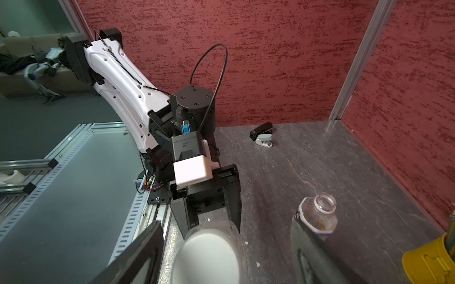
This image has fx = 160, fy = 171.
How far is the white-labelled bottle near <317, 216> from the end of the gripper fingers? 24.5 centimeters.
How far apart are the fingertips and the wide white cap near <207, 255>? 1.6 centimeters.
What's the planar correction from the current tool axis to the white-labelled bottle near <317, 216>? Right by 15.6 centimeters, down by 14.2 centimeters.
